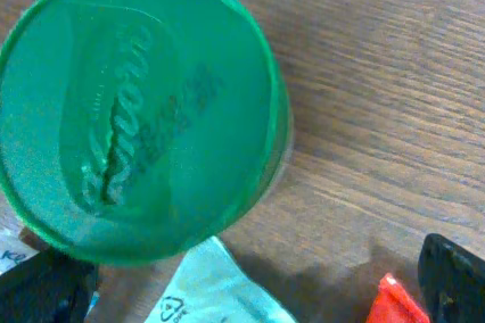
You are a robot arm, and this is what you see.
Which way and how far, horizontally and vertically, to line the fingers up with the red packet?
1.9 inches to the right; 1.8 inches down
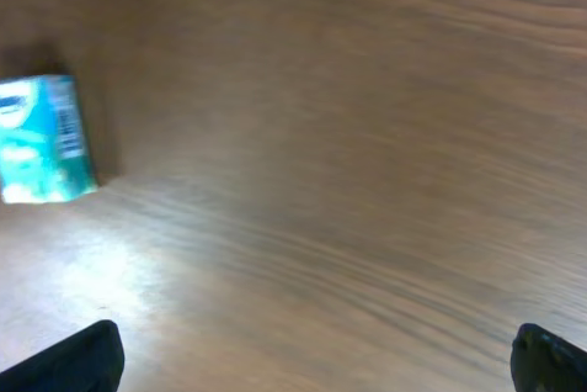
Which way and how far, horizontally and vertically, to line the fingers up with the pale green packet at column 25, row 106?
6.8 inches to the left; 0.9 inches up
